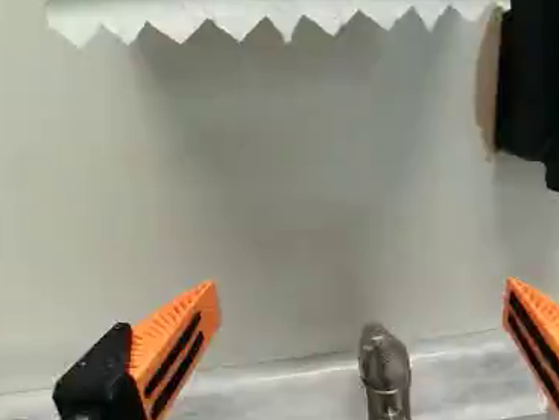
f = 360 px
Q1. Compute the depth of the spot at x=104, y=391 in camera coordinates.
A1. 122 millimeters.

Q2. What is the distance between the camera and the spot at x=552, y=3?
A2. 243 millimeters.

Q3. how far the spot at x=552, y=3 from the spot at x=84, y=111
A3. 417 millimeters.

Q4. how far away is the spot at x=35, y=197 from the camera in this shot
A4. 418 millimeters.

